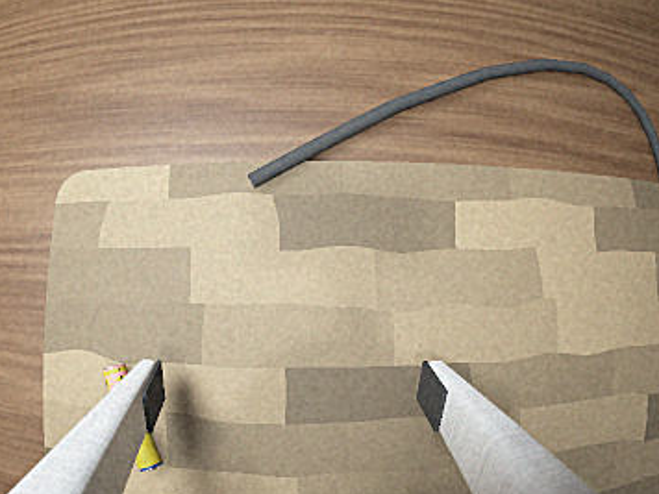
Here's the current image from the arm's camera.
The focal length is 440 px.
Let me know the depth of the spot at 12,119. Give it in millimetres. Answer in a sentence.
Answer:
Looking through the camera, the spot at 12,119 is about 182 mm away.
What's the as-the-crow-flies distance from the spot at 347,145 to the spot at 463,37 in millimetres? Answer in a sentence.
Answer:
The segment joining the spot at 347,145 and the spot at 463,37 has a length of 91 mm.
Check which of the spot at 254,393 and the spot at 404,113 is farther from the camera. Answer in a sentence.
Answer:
Of the spot at 254,393 and the spot at 404,113, the one farther from the camera is the spot at 404,113.
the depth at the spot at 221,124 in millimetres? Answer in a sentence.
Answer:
In camera coordinates, the spot at 221,124 has a depth of 185 mm.
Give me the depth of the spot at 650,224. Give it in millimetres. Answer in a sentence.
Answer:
The camera is separated from the spot at 650,224 by 186 mm.
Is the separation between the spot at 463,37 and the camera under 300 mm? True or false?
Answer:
true
